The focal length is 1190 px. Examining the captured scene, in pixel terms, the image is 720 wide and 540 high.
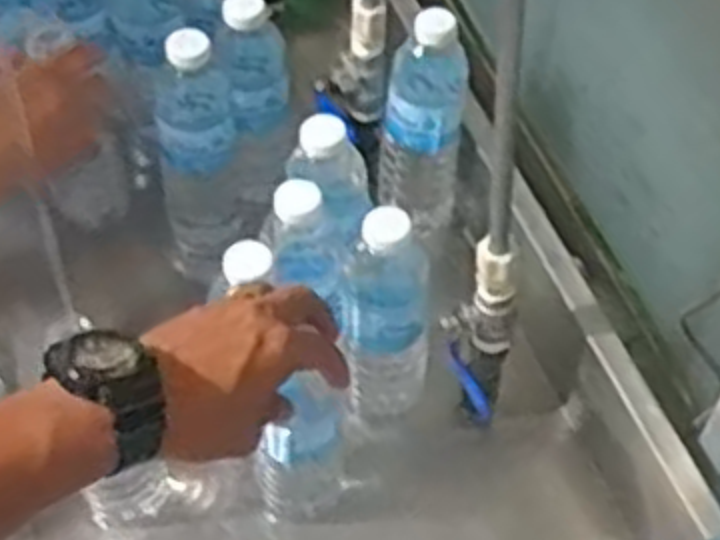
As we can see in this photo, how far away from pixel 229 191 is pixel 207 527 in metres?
0.294

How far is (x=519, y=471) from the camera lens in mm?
884

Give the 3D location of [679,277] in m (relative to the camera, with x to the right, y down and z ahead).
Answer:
(0.250, 0.006, 0.925)

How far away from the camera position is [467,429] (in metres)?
0.902

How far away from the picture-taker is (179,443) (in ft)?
2.030

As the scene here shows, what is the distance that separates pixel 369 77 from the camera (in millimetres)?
943

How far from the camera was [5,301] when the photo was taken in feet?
3.315

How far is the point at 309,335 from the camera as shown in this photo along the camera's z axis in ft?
2.225

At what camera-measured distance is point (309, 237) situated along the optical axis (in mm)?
844

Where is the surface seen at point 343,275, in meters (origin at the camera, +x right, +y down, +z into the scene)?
(-0.011, 0.004, 0.829)

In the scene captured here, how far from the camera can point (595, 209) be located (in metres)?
0.966

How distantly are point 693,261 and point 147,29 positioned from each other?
0.470 metres

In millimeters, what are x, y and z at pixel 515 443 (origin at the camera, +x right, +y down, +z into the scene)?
(118, 131, 892)

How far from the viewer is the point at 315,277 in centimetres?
83.9

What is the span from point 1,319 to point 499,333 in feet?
1.431

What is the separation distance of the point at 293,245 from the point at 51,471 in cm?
33.4
